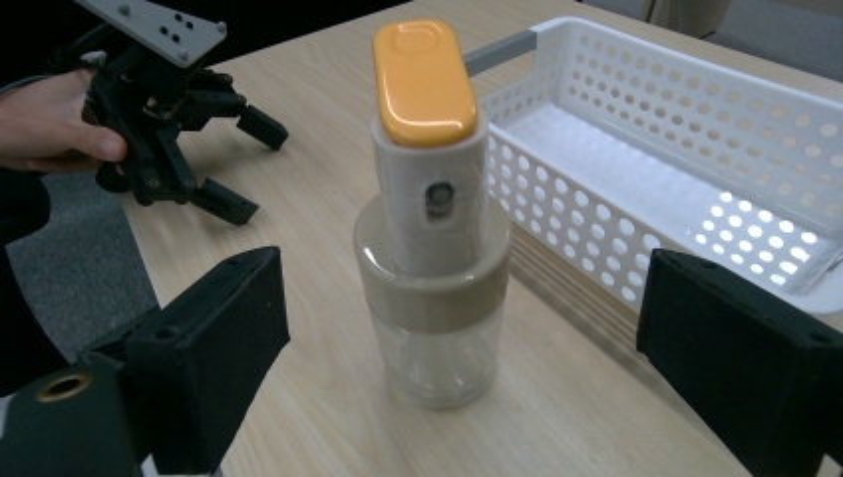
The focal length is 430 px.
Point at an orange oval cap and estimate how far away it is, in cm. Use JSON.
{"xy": [426, 94], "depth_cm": 11.6}
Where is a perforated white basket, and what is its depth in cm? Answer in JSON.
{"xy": [657, 152], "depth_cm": 34.7}
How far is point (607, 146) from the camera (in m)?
0.360
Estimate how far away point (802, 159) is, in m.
0.277
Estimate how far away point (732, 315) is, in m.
0.073
